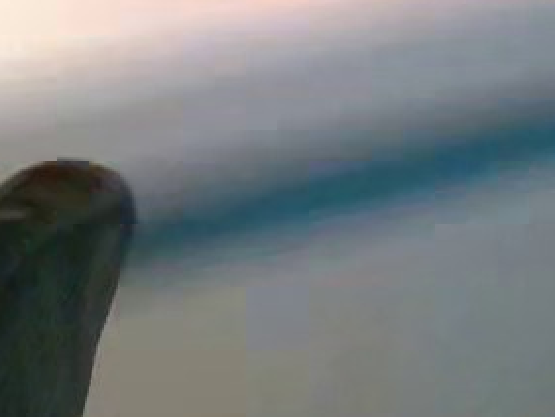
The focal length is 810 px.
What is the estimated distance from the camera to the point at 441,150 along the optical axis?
237 mm

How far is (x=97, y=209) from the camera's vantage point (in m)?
0.092

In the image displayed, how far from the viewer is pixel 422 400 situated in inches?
12.16

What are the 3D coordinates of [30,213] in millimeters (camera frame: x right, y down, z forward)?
(-24, 0, 80)

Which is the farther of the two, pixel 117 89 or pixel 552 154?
pixel 552 154

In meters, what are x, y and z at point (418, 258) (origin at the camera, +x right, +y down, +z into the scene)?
(0.046, 0.016, 0.262)

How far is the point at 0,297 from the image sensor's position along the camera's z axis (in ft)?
0.227

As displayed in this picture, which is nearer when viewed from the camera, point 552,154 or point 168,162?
point 168,162

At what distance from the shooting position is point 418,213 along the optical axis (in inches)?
9.87

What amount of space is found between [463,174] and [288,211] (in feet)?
0.186

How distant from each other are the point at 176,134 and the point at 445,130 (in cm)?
8.5

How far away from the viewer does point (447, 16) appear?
7.53 inches

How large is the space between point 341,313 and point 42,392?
196 mm

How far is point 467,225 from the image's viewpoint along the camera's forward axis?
0.854 feet

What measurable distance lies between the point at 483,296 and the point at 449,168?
0.062 m

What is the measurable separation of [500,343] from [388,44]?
0.154 metres

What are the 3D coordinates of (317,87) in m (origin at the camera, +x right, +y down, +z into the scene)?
(0.010, -0.029, 0.192)

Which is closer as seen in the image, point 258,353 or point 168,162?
point 168,162

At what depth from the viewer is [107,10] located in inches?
7.91

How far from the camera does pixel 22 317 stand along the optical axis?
0.072 meters

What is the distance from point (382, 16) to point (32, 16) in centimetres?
8.9
